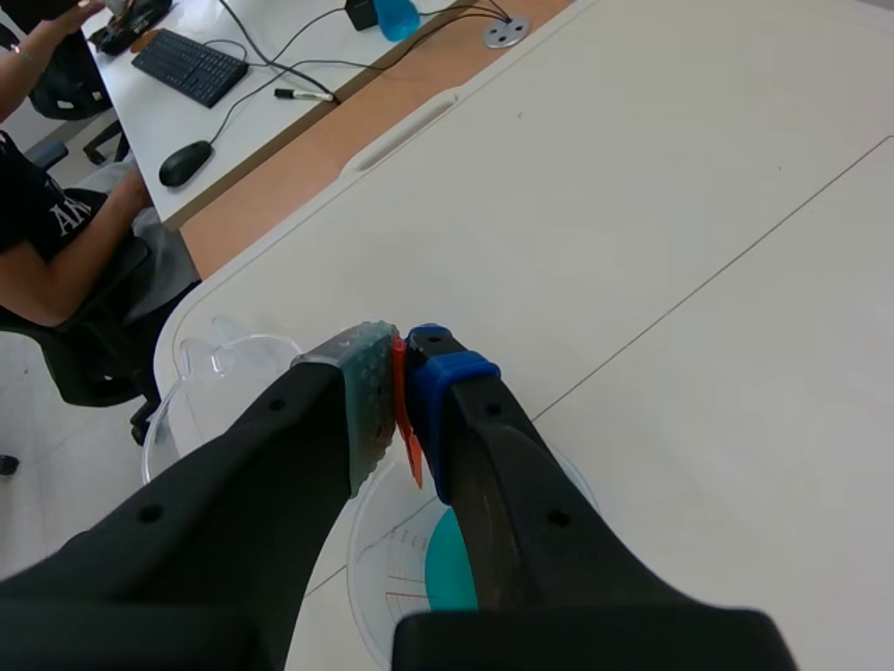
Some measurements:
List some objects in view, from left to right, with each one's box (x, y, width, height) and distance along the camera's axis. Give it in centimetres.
1. black office chair: [0, 0, 130, 165]; 212.1 cm
2. black office chair: [0, 236, 189, 209]; 116.3 cm
3. black keyboard: [133, 29, 116, 79]; 105.9 cm
4. clear measuring bowl: [141, 316, 161, 168]; 38.5 cm
5. black computer mouse: [159, 141, 55, 46]; 91.3 cm
6. clear measuring bowl: [348, 450, 248, 220]; 29.7 cm
7. teal round object: [425, 509, 53, 102]; 25.0 cm

